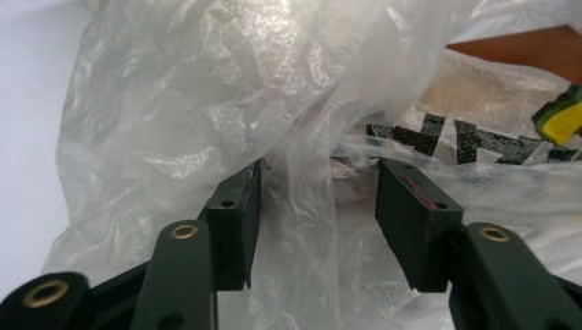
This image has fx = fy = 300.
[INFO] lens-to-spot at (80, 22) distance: 20.7 cm
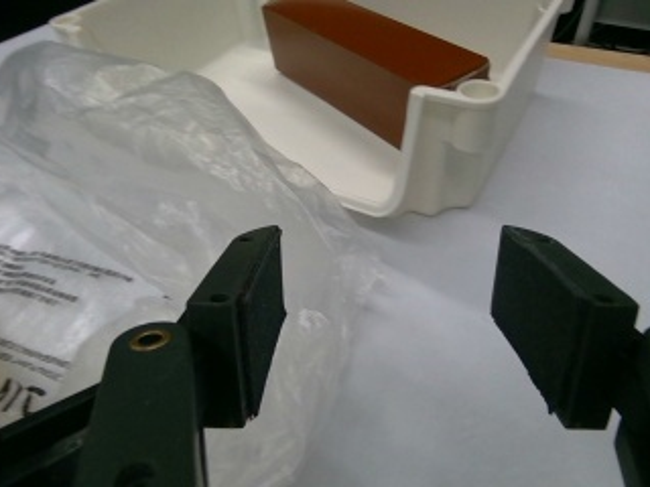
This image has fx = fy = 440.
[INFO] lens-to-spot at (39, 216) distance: 27.6 cm
